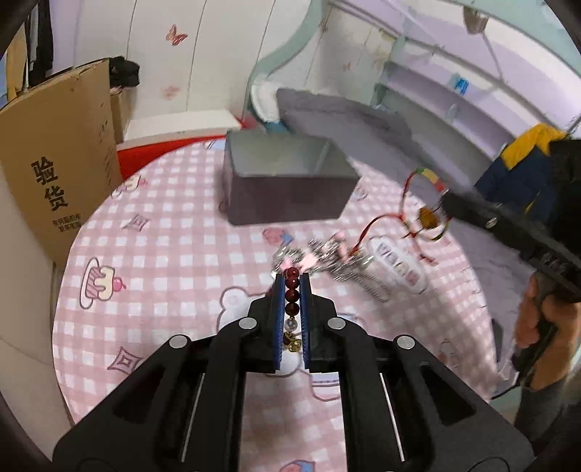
Give the depth of the spot at pixel <345, 235> relative to the camera.
[A] 268 mm
[B] 72 mm
[C] 173 mm
[D] 112 mm
A
I need to know: is the spot at pixel <238, 262> nearer the camera than the spot at pixel <120, 125> is?
[A] No
[B] Yes
B
Which sits further from the lens, the spot at pixel <312, 361> or the spot at pixel <187, 71>?
[A] the spot at pixel <187, 71>
[B] the spot at pixel <312, 361>
A
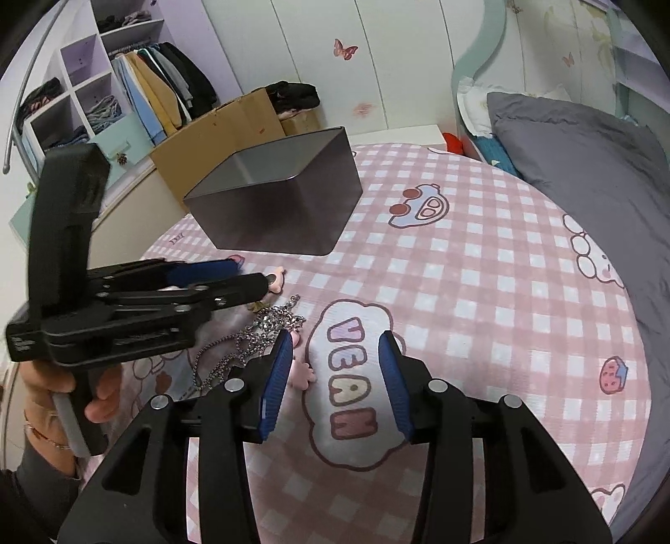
Give the depth of the spot at pixel <392, 87> relative to the camera.
[A] 676 mm
[B] 1027 mm
B
I need to know: is the spot at pixel <371, 303> nearer the camera than the spot at pixel <300, 262> is?
[A] Yes
[B] No
A
Which sits further from the lens, the spot at pixel <154, 228> or the spot at pixel <401, 215>?
[A] the spot at pixel <154, 228>
[B] the spot at pixel <401, 215>
A
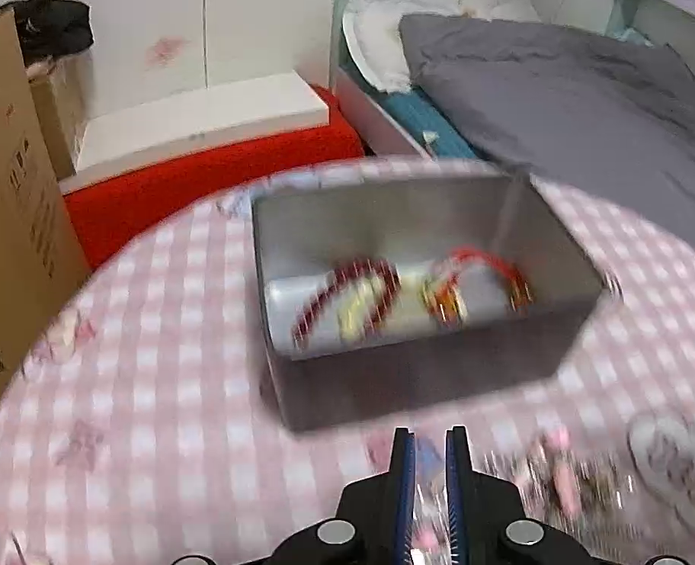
Give the depth of the spot at pixel <336, 379> relative to the camera.
[A] 244 mm
[B] 172 mm
B
I need to know: is the spot at pixel <460, 267> nearer the camera than the spot at pixel <565, 502> is?
[A] No
[B] Yes
A
Which sits further from the lens, the spot at pixel <264, 122> or the spot at pixel <385, 355>?
[A] the spot at pixel <264, 122>
[B] the spot at pixel <385, 355>
A
